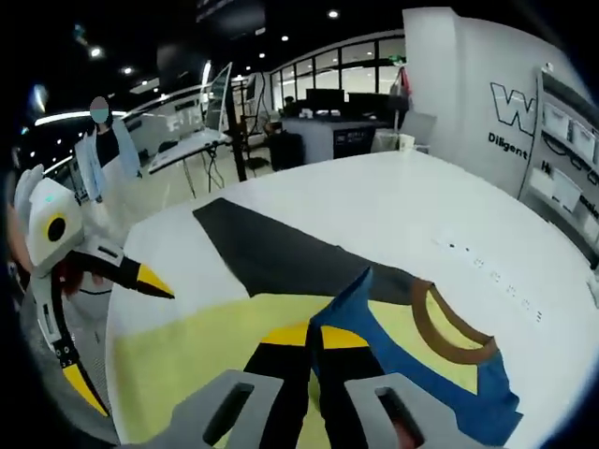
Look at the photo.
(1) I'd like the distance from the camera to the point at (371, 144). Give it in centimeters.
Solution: 217.8 cm
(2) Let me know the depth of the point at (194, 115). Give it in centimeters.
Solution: 408.6 cm
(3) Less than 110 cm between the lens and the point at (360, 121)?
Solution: no
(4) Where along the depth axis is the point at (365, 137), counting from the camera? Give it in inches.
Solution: 81.8 in
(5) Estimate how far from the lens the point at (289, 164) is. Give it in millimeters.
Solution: 2587 mm
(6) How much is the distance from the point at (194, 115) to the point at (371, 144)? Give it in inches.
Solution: 195.0 in
